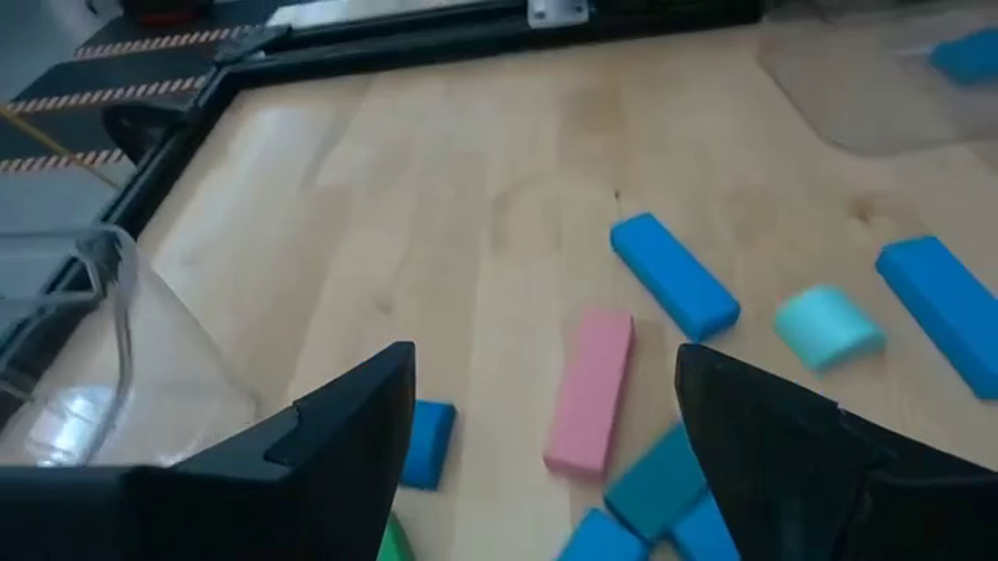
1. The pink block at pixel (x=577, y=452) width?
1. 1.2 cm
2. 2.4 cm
2. 2.4 cm
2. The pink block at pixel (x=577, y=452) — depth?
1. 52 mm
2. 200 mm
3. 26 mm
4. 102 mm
2. 200 mm
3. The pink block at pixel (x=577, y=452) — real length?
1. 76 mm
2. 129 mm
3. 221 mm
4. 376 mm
1. 76 mm
